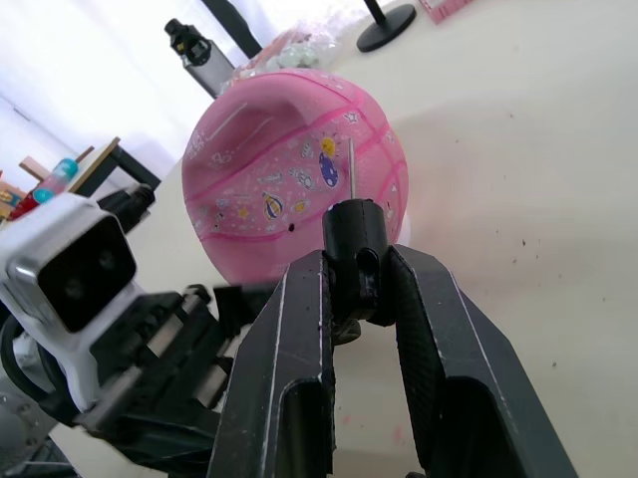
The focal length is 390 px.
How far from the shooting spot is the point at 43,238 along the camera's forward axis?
0.506 ft

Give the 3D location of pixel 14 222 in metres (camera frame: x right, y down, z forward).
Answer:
(-0.129, -0.006, 0.162)

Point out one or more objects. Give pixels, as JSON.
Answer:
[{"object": "needle", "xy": [351, 167]}]

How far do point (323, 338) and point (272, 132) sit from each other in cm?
23.5

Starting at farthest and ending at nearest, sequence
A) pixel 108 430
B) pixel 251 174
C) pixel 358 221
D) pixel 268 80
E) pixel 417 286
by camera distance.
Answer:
pixel 251 174
pixel 268 80
pixel 108 430
pixel 358 221
pixel 417 286

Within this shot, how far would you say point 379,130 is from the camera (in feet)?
0.763

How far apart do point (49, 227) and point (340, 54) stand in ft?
1.942

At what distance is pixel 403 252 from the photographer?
0.092 meters

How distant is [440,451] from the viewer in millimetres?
66

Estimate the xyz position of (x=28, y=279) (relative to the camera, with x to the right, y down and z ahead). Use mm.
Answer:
(-110, 16, 145)

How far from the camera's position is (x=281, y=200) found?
305mm

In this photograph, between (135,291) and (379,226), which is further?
(135,291)

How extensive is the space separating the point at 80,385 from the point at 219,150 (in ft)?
0.626

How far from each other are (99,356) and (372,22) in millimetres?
660

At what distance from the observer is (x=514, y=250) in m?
0.233

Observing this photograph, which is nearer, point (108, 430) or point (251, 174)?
point (108, 430)

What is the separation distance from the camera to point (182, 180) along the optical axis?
0.330 meters

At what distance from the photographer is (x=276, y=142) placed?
0.932ft
